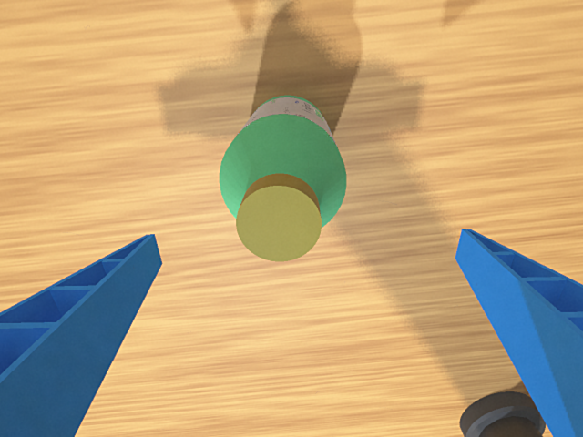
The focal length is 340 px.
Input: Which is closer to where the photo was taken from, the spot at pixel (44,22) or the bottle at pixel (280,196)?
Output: The bottle at pixel (280,196)
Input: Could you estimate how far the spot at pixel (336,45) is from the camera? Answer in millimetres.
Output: 217 mm
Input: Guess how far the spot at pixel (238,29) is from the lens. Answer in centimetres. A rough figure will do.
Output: 21 cm
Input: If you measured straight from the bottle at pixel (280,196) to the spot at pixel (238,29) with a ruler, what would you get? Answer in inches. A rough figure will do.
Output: 6 in
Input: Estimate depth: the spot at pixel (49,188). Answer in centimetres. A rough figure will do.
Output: 26 cm
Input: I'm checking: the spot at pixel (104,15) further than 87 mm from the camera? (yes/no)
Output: Yes
